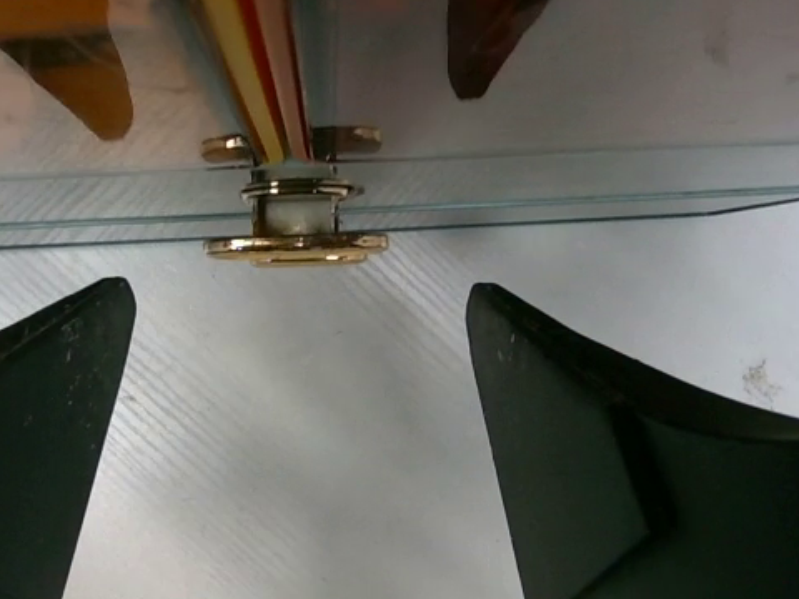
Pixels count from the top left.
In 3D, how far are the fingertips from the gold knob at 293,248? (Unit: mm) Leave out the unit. 16
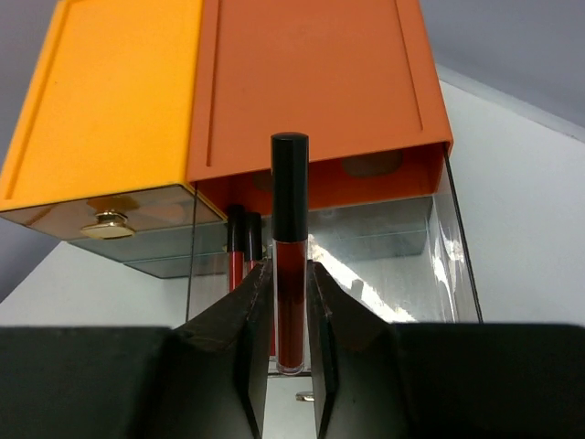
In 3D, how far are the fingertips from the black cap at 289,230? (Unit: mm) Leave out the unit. 26
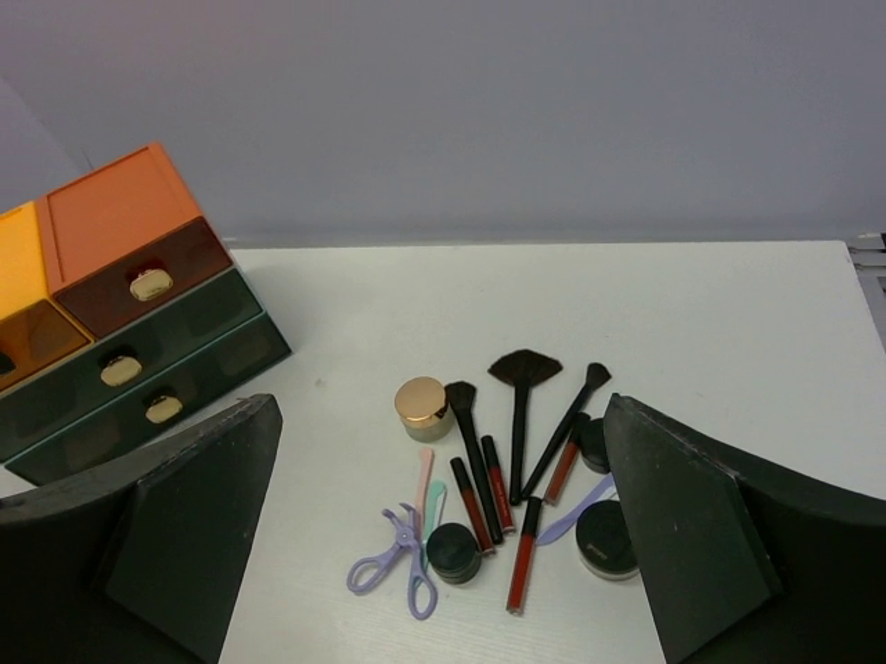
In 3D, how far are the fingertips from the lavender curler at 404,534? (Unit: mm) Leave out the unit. 418
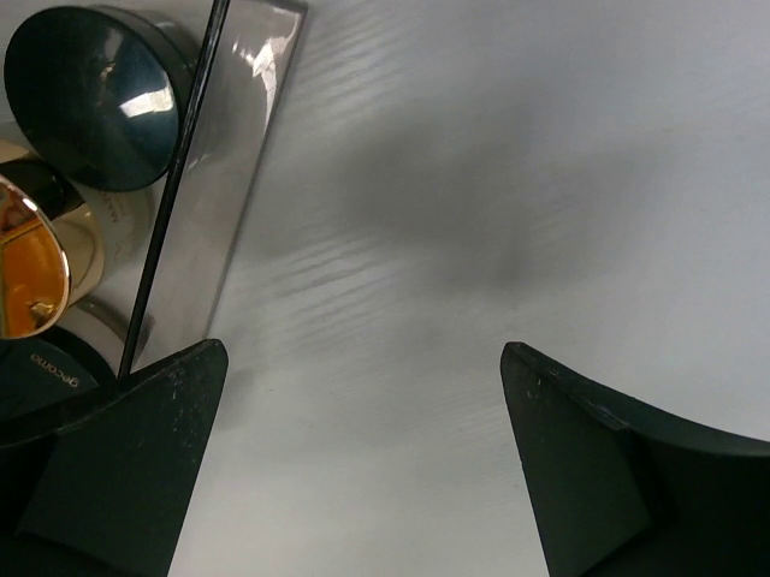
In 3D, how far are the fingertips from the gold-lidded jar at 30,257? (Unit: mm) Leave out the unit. 96
